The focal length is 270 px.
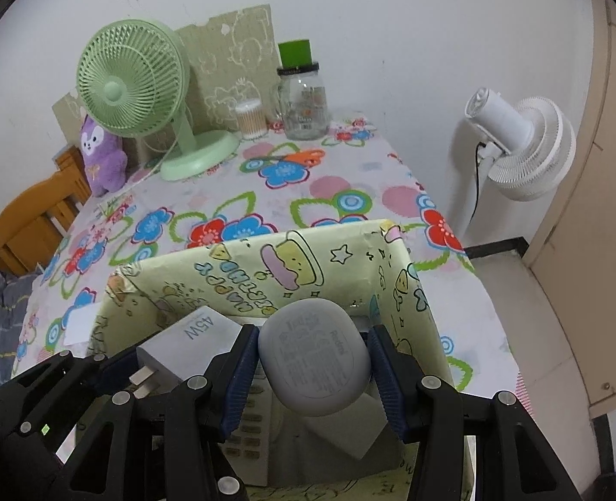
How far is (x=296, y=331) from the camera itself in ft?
0.354

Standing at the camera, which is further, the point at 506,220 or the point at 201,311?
the point at 506,220

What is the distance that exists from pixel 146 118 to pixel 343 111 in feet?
1.368

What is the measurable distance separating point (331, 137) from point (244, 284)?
0.376 meters

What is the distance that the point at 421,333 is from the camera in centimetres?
10.7

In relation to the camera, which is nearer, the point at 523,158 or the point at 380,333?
the point at 380,333

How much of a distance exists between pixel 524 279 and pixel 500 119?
37.68 inches

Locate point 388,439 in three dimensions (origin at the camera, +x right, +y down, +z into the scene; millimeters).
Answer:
(53, 124, 137)

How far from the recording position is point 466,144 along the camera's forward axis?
2.089 ft

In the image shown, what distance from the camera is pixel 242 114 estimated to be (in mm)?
467

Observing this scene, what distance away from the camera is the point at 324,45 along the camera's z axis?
0.440m

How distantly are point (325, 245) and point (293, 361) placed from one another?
75 millimetres

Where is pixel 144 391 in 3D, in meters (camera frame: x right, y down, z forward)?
(-0.083, 0.069, 0.101)

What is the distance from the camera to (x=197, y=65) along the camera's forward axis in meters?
0.434

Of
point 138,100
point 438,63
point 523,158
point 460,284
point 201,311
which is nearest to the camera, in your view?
point 201,311

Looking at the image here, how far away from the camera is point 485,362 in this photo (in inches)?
6.65

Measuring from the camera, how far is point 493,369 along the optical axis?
0.535 feet

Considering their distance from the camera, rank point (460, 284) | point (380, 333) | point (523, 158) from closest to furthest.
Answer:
point (380, 333) → point (460, 284) → point (523, 158)

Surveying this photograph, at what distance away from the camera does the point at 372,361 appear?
105mm

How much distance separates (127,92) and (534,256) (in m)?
1.536

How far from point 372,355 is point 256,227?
239 millimetres

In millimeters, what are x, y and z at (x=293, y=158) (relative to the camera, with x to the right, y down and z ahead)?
(-25, -151, 418)
